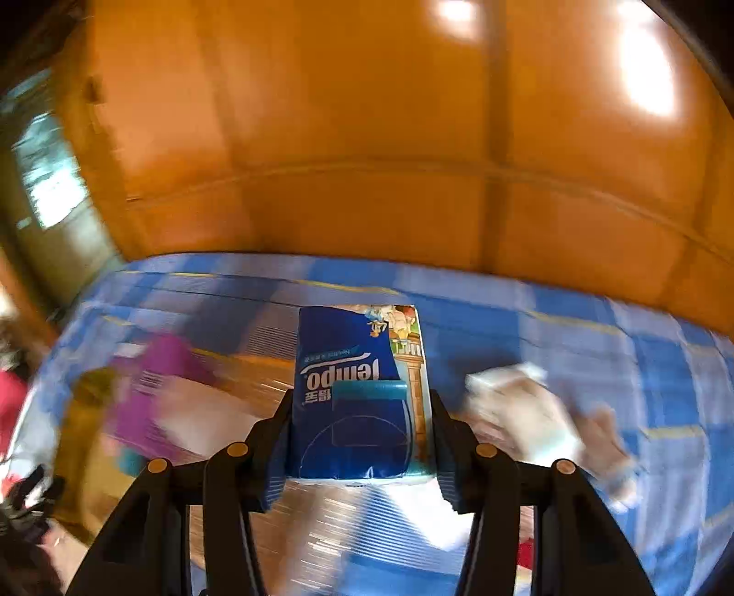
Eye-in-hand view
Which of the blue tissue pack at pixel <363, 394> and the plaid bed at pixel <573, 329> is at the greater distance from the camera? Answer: The plaid bed is the farther one.
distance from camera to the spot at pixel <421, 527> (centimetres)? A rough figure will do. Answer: The depth is 18 centimetres.
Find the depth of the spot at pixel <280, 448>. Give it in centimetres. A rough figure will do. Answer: Close to 8 centimetres.
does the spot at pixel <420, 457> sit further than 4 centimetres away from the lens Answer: Yes
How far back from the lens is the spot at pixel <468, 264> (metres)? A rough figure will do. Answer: That's 0.41 metres.
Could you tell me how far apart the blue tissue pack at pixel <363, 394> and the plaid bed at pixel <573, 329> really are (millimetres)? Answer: The distance is about 348 millimetres.
